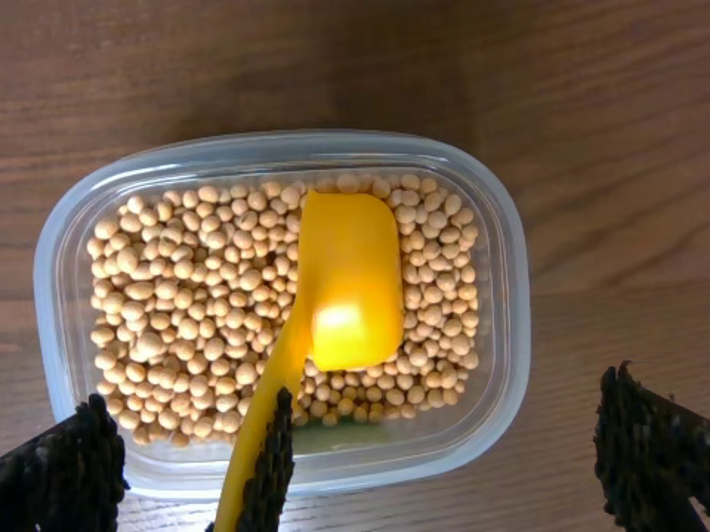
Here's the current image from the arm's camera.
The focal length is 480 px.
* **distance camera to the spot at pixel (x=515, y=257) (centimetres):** 15.8
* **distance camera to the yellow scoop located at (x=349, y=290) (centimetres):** 15.0
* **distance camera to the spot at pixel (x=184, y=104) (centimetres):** 21.1
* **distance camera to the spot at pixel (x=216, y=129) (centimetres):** 21.4
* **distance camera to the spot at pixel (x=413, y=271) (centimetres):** 17.1
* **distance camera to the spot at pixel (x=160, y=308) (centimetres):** 16.1
